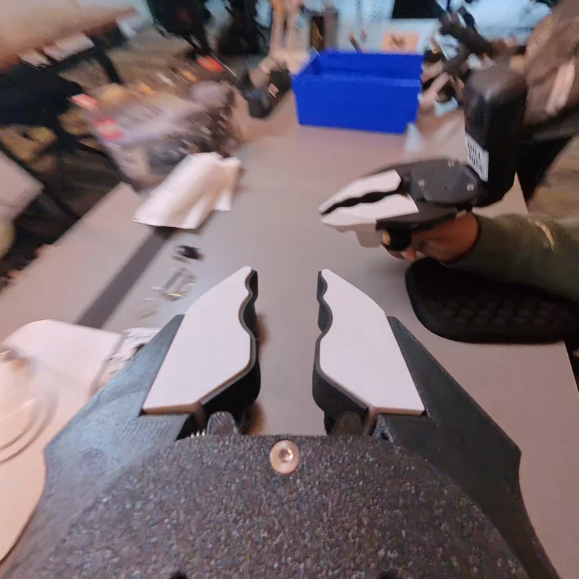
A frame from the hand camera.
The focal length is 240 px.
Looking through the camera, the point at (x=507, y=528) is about 1.7in away.
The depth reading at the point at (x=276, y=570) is 1.4in.
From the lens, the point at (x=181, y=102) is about 17.0in away.
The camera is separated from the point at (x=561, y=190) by 60.0in.
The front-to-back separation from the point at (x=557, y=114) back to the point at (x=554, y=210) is 31.8in.
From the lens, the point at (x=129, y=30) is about 152.5in away.
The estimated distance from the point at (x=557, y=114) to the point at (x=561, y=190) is 53.1in.
